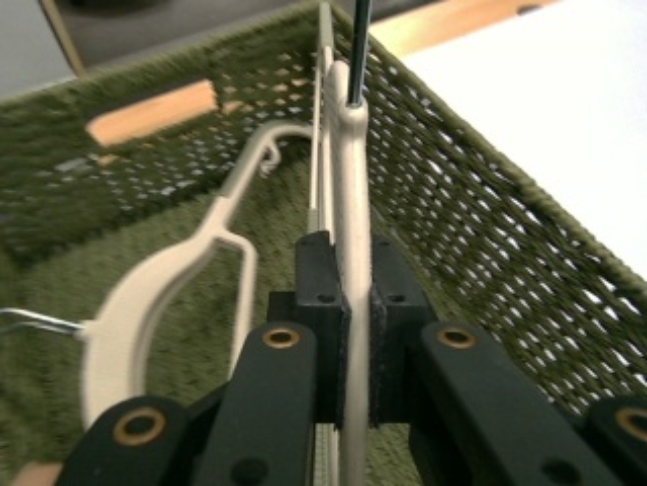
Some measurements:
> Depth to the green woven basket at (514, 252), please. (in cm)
In camera coordinates, the green woven basket at (514, 252) has a depth of 23.3 cm.
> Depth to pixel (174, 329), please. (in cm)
In camera coordinates, pixel (174, 329) has a depth of 27.8 cm.
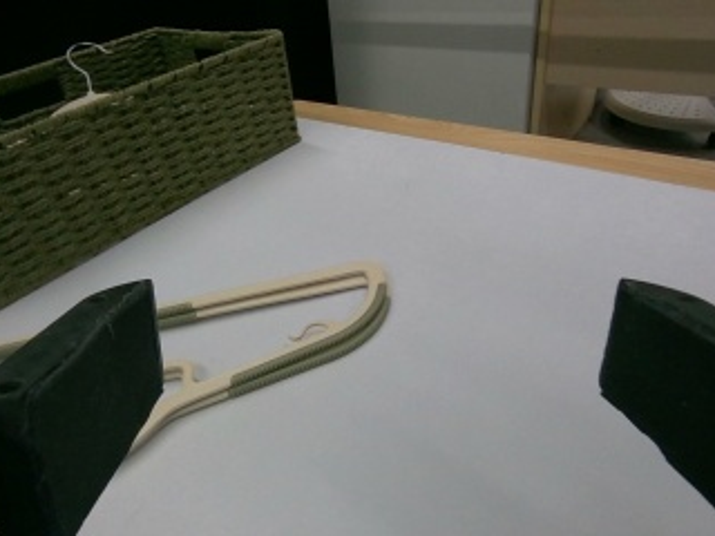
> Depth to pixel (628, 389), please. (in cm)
In camera coordinates, pixel (628, 389) has a depth of 8.9 cm.
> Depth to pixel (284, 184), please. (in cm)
In camera coordinates, pixel (284, 184) has a depth of 48.8 cm.
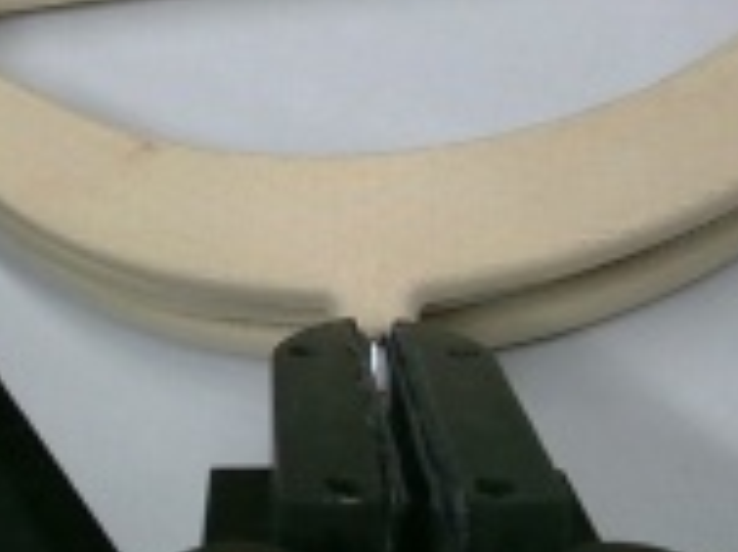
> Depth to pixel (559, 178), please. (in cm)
In camera coordinates, pixel (559, 178) has a depth of 10.4 cm.
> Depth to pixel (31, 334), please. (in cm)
In camera coordinates, pixel (31, 334) has a depth of 13.5 cm.
